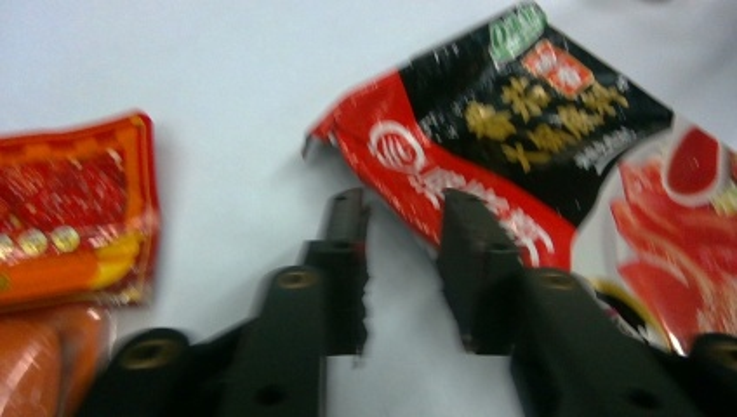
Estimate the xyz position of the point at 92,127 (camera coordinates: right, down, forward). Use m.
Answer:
(-0.125, -0.037, 0.170)

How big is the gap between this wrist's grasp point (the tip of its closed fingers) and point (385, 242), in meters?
0.05

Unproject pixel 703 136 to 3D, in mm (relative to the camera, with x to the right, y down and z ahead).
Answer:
(145, -32, 163)

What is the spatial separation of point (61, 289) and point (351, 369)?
4.30 inches

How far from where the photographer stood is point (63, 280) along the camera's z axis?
138 mm

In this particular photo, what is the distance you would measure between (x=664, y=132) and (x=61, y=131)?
271mm

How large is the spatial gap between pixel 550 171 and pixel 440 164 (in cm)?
4.5

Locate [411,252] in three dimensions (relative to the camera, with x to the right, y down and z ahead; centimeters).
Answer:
(1.8, 1.9, 16.4)

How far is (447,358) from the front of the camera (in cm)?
14.4

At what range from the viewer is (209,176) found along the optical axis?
0.18m

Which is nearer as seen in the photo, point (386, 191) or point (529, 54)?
point (386, 191)

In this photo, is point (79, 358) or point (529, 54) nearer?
point (79, 358)

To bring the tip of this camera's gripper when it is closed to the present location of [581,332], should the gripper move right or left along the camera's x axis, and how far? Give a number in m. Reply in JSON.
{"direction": "right", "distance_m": 0.023}

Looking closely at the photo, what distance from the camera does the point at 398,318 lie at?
0.15 meters

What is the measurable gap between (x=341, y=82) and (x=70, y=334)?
165 millimetres

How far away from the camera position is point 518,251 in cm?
7.7

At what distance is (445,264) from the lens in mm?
100

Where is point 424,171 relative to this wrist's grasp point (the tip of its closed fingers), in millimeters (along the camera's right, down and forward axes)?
(14, -23, 44)

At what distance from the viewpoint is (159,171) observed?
7.00 inches

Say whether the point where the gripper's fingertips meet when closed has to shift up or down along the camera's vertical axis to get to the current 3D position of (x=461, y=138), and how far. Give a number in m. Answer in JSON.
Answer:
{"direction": "up", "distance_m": 0.039}

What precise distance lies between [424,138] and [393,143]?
1.5 cm

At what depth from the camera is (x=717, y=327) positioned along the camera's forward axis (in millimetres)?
116

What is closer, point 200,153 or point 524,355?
point 524,355

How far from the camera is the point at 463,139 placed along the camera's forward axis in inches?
6.60

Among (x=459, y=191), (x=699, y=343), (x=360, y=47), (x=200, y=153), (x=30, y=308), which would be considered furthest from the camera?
(x=360, y=47)

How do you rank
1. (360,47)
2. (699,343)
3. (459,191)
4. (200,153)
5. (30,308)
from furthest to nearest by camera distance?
1. (360,47)
2. (200,153)
3. (30,308)
4. (459,191)
5. (699,343)
